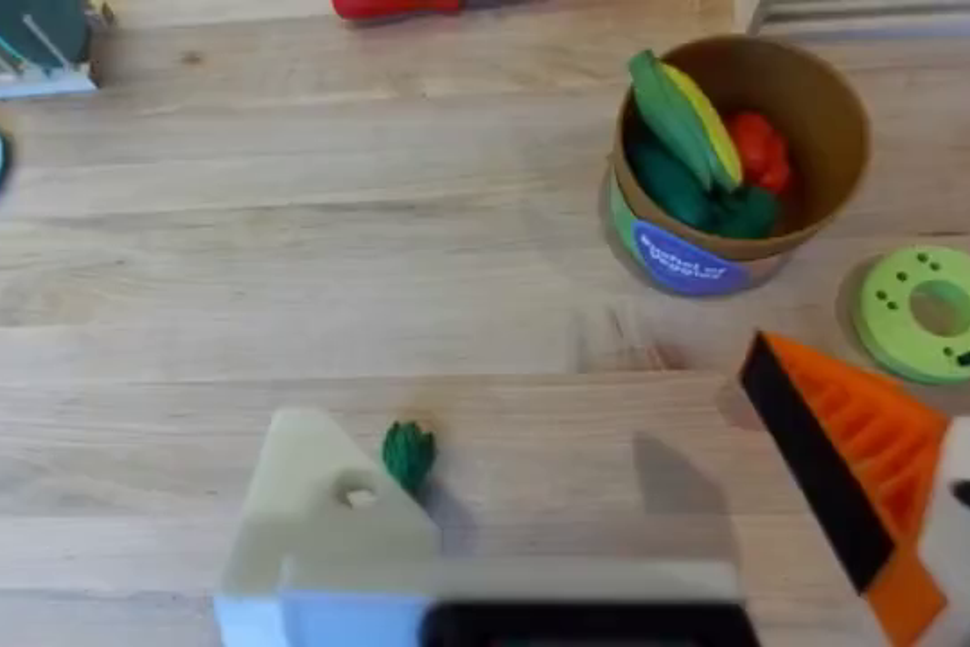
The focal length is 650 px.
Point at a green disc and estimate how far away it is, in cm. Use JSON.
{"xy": [936, 320], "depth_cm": 41.7}
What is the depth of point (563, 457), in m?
0.421
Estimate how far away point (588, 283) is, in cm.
45.6
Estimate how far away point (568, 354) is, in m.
0.441
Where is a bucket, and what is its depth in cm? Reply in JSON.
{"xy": [757, 74], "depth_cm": 40.7}
